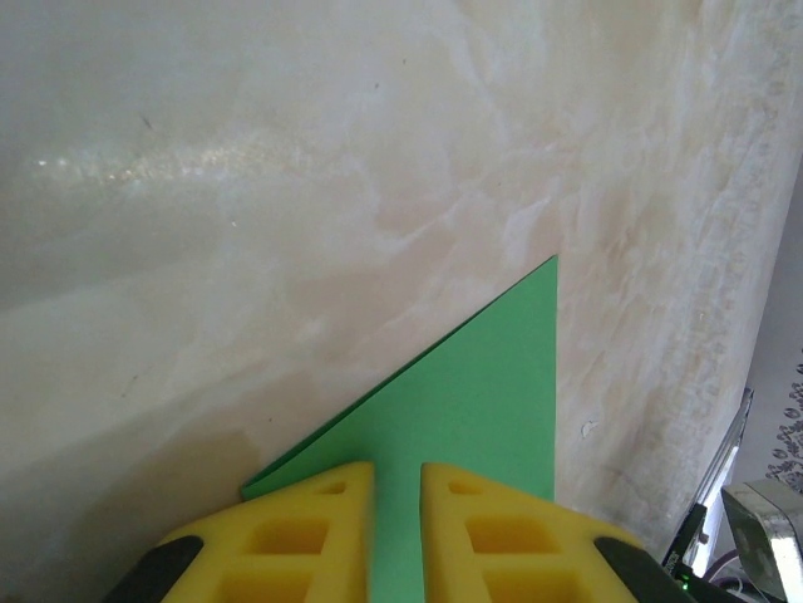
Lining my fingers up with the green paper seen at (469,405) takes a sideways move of 17mm right.
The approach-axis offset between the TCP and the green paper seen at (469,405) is 26mm.
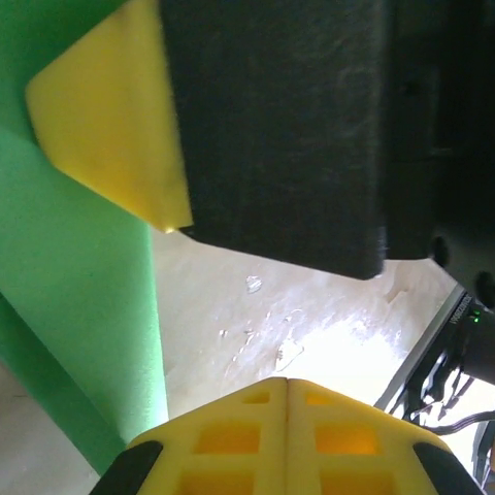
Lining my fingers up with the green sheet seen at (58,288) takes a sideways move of 52mm left.
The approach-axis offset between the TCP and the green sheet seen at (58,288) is 9mm.
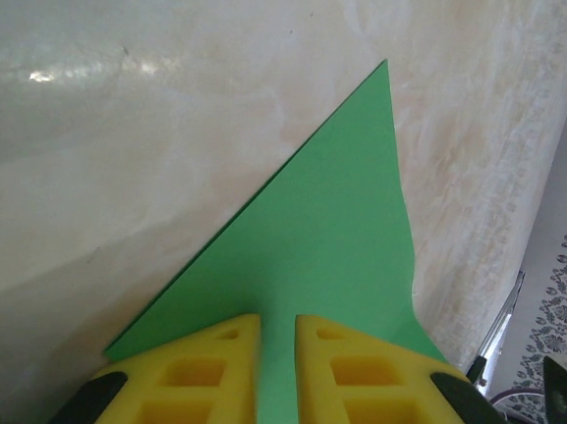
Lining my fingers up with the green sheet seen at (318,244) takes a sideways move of 11mm right.
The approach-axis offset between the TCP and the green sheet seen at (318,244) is 21mm.
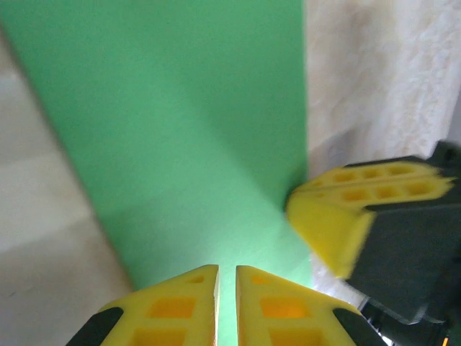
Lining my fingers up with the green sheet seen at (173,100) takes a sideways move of 15mm left.
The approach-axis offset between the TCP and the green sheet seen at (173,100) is 10mm.
